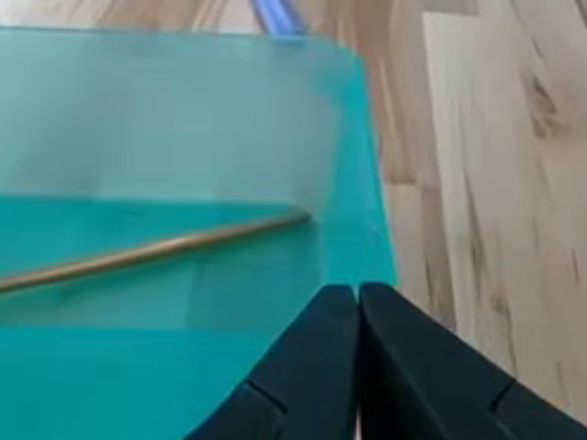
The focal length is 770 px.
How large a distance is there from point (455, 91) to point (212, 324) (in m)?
0.173

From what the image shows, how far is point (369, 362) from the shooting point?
0.089 m

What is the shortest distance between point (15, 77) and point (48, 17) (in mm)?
140

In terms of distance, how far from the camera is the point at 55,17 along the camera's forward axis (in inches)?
15.31

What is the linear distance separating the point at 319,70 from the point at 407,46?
0.141 meters

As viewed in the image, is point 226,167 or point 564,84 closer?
point 226,167

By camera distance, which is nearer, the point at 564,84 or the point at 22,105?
the point at 22,105

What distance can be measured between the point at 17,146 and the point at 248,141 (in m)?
0.085

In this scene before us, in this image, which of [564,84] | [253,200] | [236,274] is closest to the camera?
[236,274]

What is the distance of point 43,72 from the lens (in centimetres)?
26.1

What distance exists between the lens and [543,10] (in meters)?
0.419

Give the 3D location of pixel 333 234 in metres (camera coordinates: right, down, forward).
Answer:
(0.014, 0.005, 0.262)

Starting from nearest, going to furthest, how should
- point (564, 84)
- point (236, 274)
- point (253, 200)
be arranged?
point (236, 274), point (253, 200), point (564, 84)

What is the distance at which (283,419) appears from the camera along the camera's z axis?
67 mm

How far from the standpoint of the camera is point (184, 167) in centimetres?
28.8

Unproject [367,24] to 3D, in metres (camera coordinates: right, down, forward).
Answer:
(0.038, -0.102, 0.397)

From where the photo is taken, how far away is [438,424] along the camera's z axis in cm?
6.8

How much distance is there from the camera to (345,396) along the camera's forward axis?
0.072m

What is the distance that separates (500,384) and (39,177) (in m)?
0.247

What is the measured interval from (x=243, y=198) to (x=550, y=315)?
11.8 centimetres

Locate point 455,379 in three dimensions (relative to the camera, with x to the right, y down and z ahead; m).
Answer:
(0.016, 0.015, 0.076)

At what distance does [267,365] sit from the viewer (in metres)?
0.078

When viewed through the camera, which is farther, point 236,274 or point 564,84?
point 564,84
